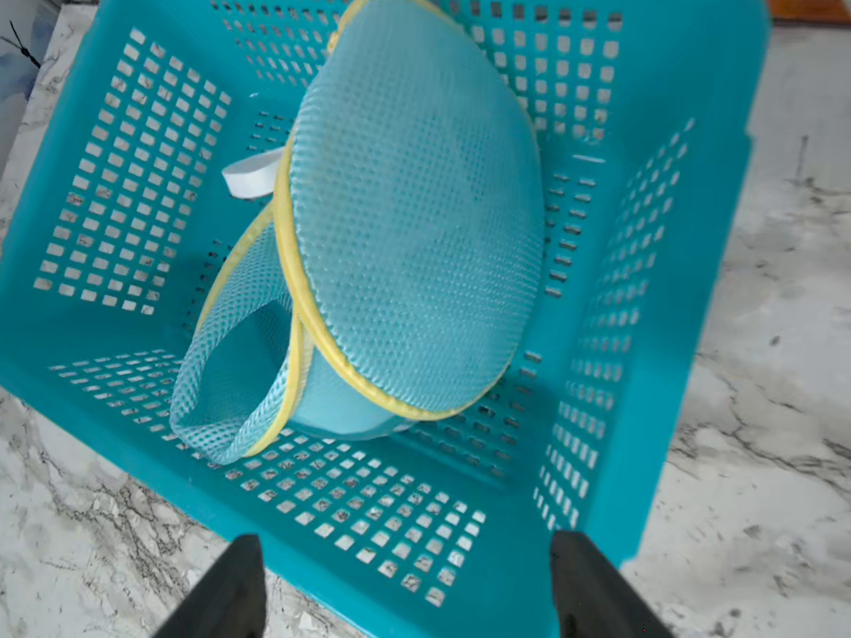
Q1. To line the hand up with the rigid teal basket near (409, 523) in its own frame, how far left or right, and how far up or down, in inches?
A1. right by 0.2 inches / down by 4.1 inches

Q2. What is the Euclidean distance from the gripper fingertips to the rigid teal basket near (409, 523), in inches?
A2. ~5.5 inches

